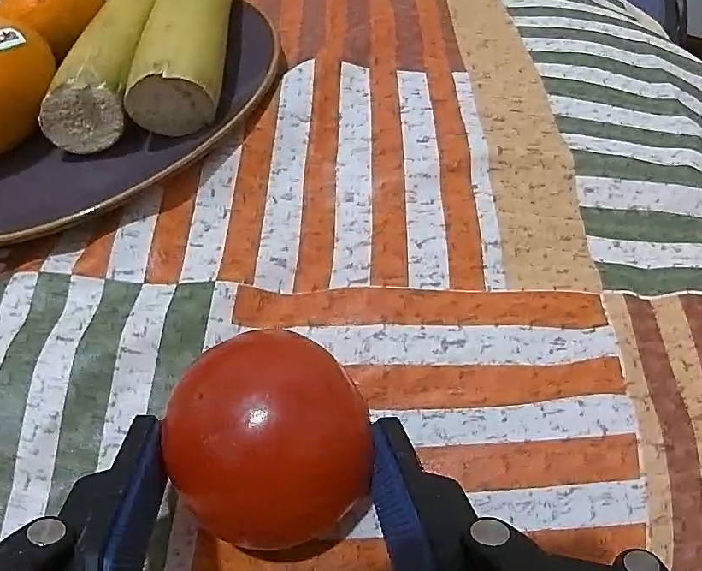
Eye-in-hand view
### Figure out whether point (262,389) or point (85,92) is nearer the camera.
point (262,389)

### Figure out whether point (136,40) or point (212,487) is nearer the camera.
point (212,487)

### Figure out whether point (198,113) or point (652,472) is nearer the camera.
point (652,472)

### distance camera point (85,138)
7.1 inches

